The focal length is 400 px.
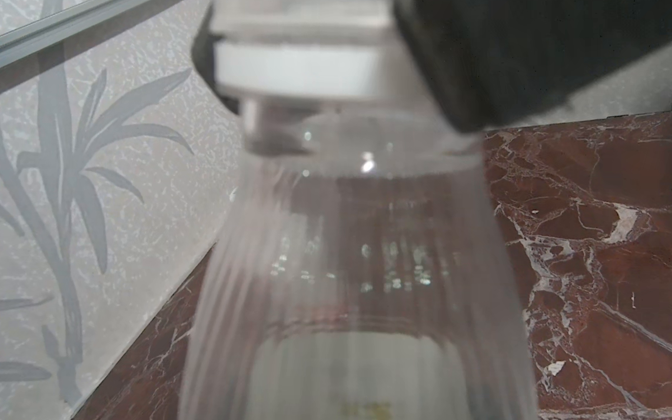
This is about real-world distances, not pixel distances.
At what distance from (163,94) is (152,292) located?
31.5 cm

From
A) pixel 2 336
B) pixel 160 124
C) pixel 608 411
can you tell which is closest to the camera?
pixel 608 411

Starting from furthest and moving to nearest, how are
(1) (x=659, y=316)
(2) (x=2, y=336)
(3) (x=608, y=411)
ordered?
(2) (x=2, y=336) > (1) (x=659, y=316) > (3) (x=608, y=411)

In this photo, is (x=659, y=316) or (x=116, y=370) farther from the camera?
(x=116, y=370)

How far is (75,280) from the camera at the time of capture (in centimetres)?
58.8

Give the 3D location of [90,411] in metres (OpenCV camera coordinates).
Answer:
(-0.314, 0.240, 0.545)

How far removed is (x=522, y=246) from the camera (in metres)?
0.465

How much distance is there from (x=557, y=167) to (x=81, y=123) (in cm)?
68.7

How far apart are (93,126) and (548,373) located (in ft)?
2.155

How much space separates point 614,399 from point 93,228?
660 mm

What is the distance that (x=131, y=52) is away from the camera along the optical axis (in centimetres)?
64.8

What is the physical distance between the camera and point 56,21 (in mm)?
521

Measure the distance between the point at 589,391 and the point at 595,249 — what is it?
0.156 m

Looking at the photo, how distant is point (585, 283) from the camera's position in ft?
1.321

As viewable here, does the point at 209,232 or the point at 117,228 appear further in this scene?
the point at 209,232

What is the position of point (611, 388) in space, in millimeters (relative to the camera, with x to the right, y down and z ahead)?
(230, 139, 329)

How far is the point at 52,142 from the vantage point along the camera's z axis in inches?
22.13

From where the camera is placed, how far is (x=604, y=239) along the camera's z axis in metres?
0.429

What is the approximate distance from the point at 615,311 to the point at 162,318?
1.937 feet

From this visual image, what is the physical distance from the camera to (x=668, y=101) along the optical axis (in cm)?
57.8

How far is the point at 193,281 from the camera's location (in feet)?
2.198

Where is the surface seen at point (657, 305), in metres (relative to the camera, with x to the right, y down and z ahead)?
(0.300, 0.083, 0.360)

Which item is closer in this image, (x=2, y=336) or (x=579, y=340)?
(x=579, y=340)
